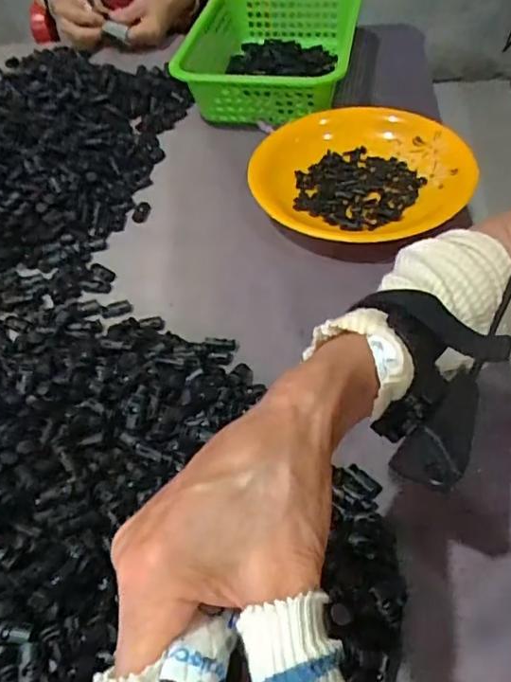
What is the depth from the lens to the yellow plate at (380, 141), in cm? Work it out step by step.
Edge pixels: (246, 174), (478, 174)
Real size parallel to the image plane ≈ 25.9 cm
Size in pixels = 478 − 246 = 232 px
Focal length ≈ 560 px
Distance from the camera = focal length × real size / size in pixels = 560 × 25.9 / 232 = 62.5 cm
